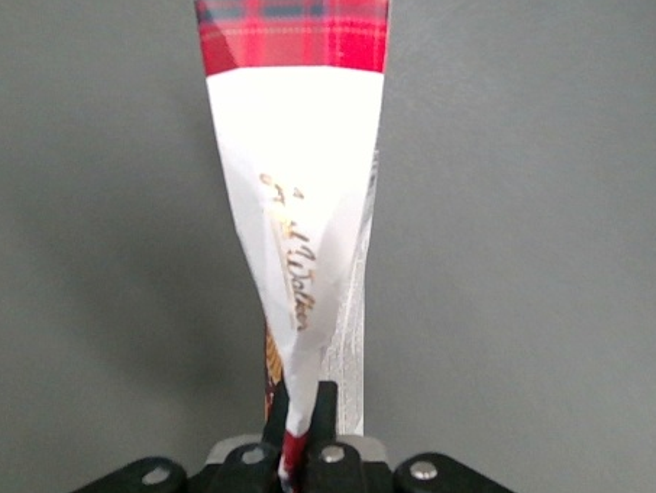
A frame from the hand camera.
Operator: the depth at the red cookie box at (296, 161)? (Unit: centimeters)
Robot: Approximately 12.1 centimeters.
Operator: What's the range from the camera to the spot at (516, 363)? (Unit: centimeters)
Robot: About 31.5 centimeters.
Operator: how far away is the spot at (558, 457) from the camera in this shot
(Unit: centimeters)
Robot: Roughly 32.6 centimeters.
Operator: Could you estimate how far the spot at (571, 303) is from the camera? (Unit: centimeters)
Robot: Depth: 31.0 centimeters.
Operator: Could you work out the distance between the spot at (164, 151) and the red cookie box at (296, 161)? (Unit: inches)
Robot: The distance is about 7.2 inches.
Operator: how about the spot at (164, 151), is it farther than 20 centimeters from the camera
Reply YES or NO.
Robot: YES
